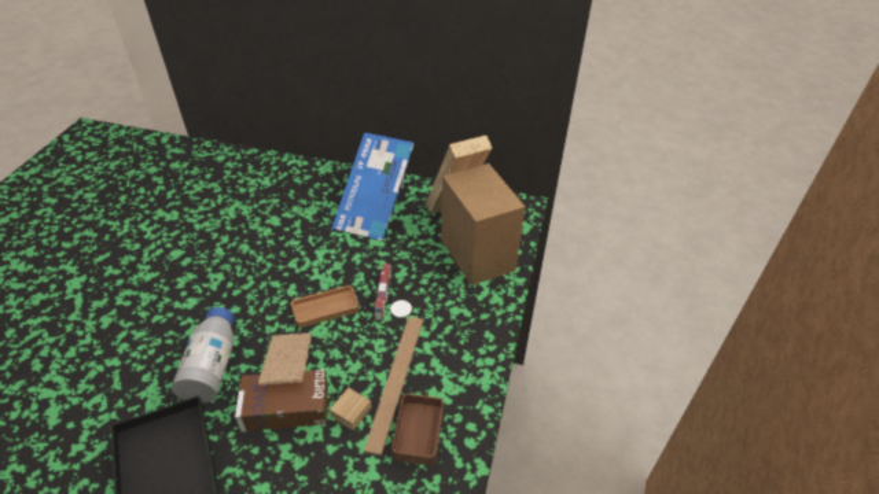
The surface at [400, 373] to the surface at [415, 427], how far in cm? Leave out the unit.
6.7
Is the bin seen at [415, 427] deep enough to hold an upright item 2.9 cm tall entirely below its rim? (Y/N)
N
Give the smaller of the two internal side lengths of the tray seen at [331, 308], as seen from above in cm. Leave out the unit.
3.5
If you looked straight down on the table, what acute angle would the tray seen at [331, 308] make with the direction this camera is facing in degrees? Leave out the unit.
69
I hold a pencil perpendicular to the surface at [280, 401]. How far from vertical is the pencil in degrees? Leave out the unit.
0
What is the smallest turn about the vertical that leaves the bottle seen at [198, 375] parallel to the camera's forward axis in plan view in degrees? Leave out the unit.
0
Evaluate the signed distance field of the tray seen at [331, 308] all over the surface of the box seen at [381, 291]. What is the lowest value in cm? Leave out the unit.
2.3
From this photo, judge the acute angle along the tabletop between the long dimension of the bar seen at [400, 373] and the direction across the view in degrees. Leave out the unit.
77
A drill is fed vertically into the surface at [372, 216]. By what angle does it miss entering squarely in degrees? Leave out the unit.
31
